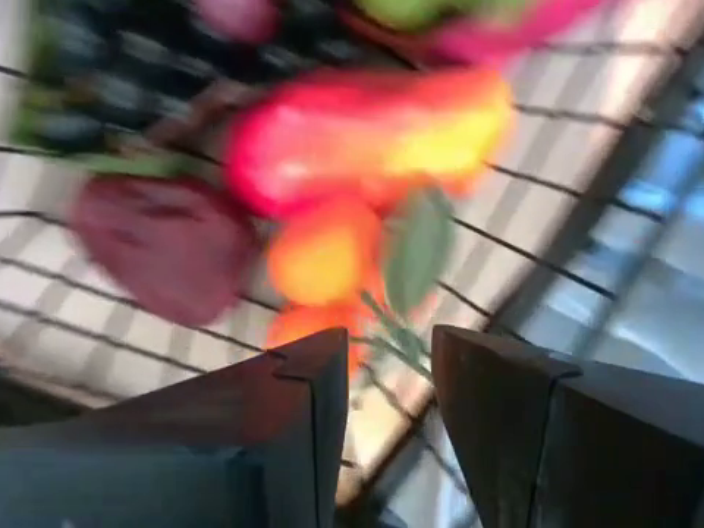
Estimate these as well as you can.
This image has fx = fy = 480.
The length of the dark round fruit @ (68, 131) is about 2.2 cm.
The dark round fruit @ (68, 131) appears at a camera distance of 15.6 cm.
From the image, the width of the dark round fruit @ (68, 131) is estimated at 1.4 cm.
